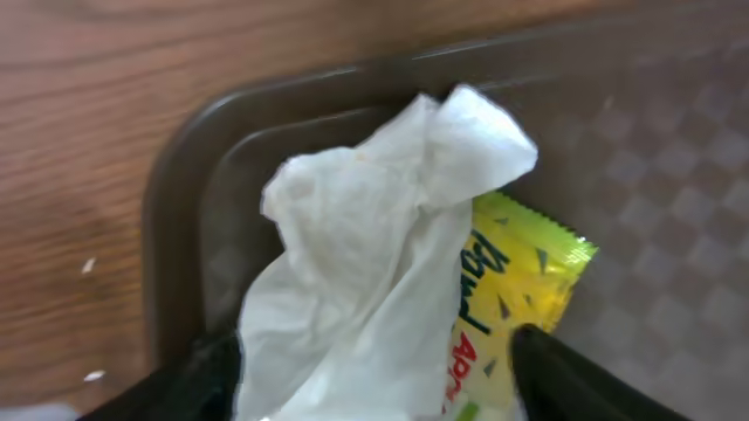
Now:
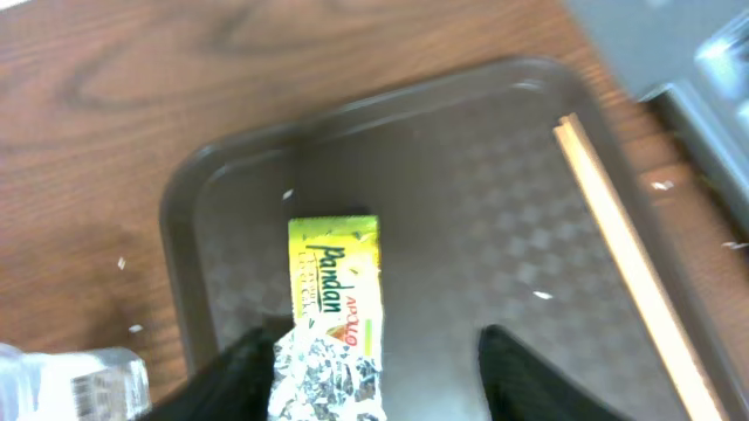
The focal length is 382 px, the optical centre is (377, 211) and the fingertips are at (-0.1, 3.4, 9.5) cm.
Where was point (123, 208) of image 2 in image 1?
[102, 180]
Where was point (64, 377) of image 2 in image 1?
out of view
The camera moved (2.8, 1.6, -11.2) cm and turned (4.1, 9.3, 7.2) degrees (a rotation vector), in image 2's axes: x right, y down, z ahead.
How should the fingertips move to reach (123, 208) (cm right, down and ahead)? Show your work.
In image 1: (102, 180)
Lens distortion: small
Without the rotation = (102, 180) rotated by (-4.1, -9.3, -7.2) degrees = (-6, 249)
Shift in x = -6 - 123 = -129 px
Pixels from centre = -6 - 377 = -383 px
Depth = (focal length · move right - pixels from centre · move ahead) / shift = (382 · 2.8 - (-383) · (-11.2)) / (-129) = (1069.6 - 4289.6) / (-129) = -3220 / (-129) = 25.0 cm
Right of the camera ≈ -16.9 cm
Down from the camera ≈ -0.2 cm
Offset = (right, down, depth) - fingertips = (-16.9, -0.2, 25.0) - (-0.1, 3.4, 9.5) = (-16.8, -3.6, 15.5) cm
Is that point where the fingertips would close? no
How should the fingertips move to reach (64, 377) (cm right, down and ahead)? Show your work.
In image 1: out of view, so can't triangulate
Depth ≈ 16.5 cm
Right of the camera ≈ -13.7 cm
Down from the camera ≈ 7.3 cm
Offset = (right, down, depth) - fingertips = (-13.7, 7.3, 16.5) - (-0.1, 3.4, 9.5) = (-13.6, 3.9, 7.0) cm
Is that point where the fingertips would close? no
